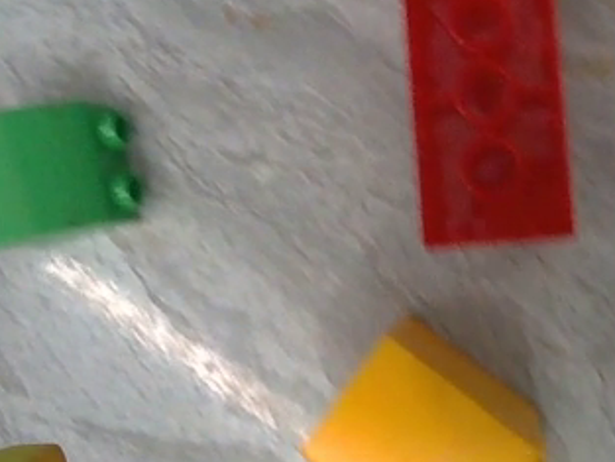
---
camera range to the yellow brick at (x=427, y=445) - 154 mm.
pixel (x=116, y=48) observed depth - 205 mm.
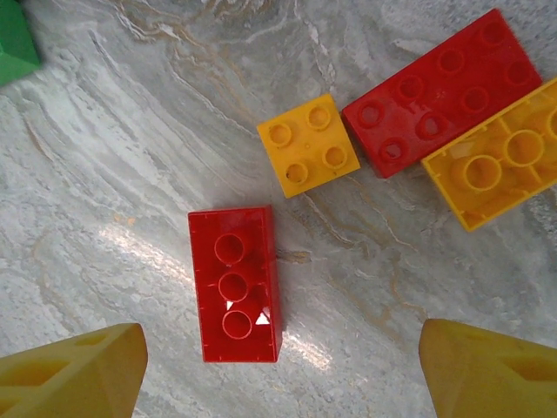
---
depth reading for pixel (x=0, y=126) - 171 mm.
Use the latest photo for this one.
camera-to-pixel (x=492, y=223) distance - 143 mm.
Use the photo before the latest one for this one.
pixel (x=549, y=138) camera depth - 156 mm.
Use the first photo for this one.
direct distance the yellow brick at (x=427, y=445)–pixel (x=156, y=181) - 98 mm.
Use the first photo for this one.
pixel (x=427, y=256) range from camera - 185 mm.
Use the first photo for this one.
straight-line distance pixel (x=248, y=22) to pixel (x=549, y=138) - 83 mm.
